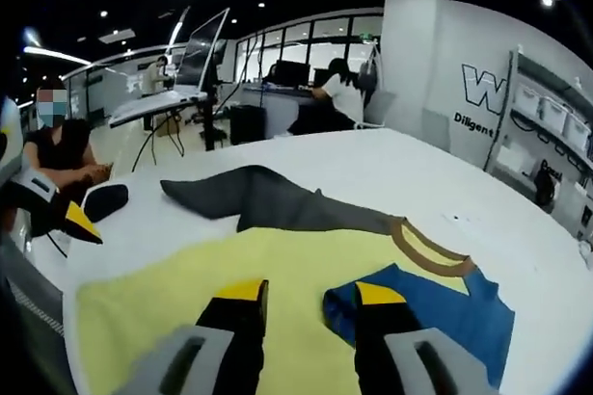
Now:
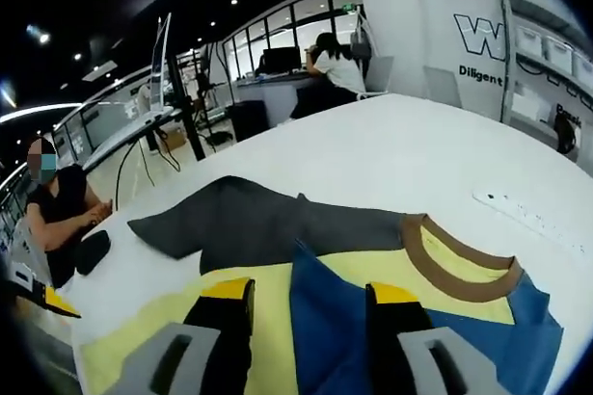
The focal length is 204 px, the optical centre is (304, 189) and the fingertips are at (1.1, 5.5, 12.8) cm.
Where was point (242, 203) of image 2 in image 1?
[271, 188]
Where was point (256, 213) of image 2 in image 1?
[284, 197]
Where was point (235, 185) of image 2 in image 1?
[263, 173]
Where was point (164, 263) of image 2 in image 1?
[196, 221]
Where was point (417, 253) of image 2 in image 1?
[399, 239]
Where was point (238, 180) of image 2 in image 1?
[265, 170]
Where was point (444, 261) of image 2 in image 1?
[417, 247]
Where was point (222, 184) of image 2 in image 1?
[251, 170]
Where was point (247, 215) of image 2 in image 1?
[277, 196]
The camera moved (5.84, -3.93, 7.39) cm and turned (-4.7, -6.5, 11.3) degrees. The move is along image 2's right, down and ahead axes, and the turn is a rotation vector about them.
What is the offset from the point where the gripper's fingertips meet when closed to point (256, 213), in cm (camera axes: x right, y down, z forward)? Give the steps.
In image 1: (284, 197)
Lens distortion: small
Corrected for the turn = (284, 197) rotated by (4.7, 6.5, -11.3) degrees = (307, 182)
Shift in x = 307 - 256 = 51 px
Pixels from centre = 307 - 304 = 3 px
Depth = (focal length × move right - pixels from centre × move ahead) / shift = (204 × 5.84 - 3 × 7.39) / 51 = (1191.36 - 22.17) / 51 = 1169.19 / 51 = 22.9 cm
Right of the camera = (x - centre x) × depth / focal length = (256 - 304) × 22.9 / 204 = -5.4 cm
Down from the camera = (y - centre y) × depth / focal length = (213 - 189) × 22.9 / 204 = 2.7 cm
From the fingertips = (right, down, depth) - fingertips = (-5.4, 2.7, 22.9) - (1.1, 5.5, 12.8) = (-6.5, -2.8, 10.1) cm
If I closed now, would that point be between the fingertips? no
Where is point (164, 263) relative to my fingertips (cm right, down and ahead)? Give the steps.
In image 1: (196, 221)
Lens distortion: too large to triangulate
Estimated depth ≈ 18.1 cm
Right of the camera ≈ -16.0 cm
Down from the camera ≈ 8.4 cm
From the fingertips = (right, down, depth) - fingertips = (-16.0, 8.4, 18.1) - (1.1, 5.5, 12.8) = (-17.1, 2.9, 5.3) cm
If I closed now, would that point be between the fingertips? no
